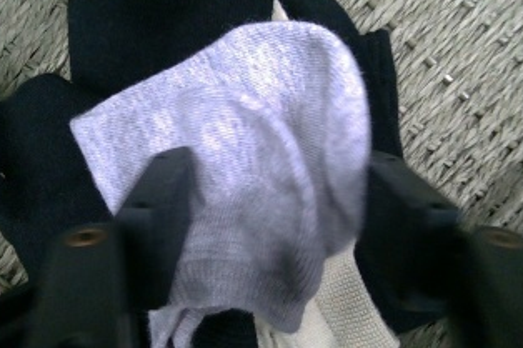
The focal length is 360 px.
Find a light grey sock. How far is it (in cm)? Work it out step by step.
Location: (259, 104)
Endpoints: (199, 54), (297, 328)
Size in the image = sqrt((297 - 199)^2 + (328 - 54)^2) = 291 px
True size: about 8.1 cm
Distance = focal length * true size / size in the image = 360 * 8.1 / 291 = 10.0 cm
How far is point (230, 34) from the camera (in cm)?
9.8
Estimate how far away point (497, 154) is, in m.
0.146
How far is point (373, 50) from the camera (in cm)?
13.7
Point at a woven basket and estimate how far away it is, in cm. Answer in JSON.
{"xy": [497, 37], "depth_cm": 13.9}
